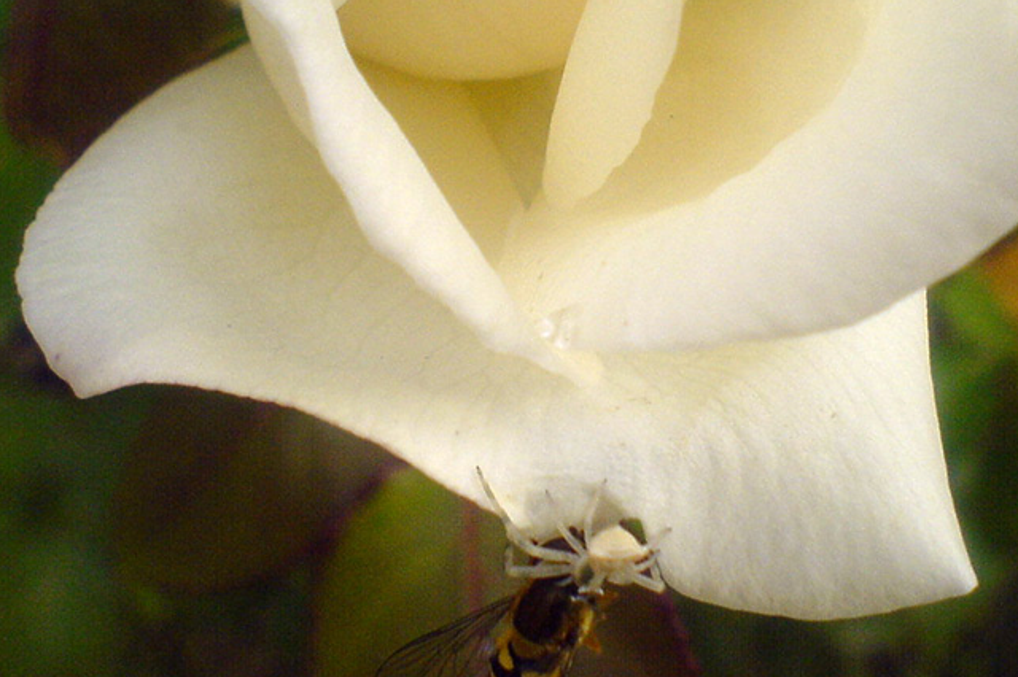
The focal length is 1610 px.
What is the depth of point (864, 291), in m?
0.064
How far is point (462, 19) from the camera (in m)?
0.079
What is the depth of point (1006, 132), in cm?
6.4
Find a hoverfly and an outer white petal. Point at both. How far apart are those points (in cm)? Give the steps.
Hoverfly: pixel (525, 644), depth ≈ 9.1 cm
Outer white petal: pixel (411, 377), depth ≈ 7.2 cm
Difference across the image ≈ 1.7 cm
Depth difference = 9.1 - 7.2 = 1.9 cm
Straight-line distance = √(difference across the image² + depth difference²) = √(1.7² + 1.9²) = 2.5 cm
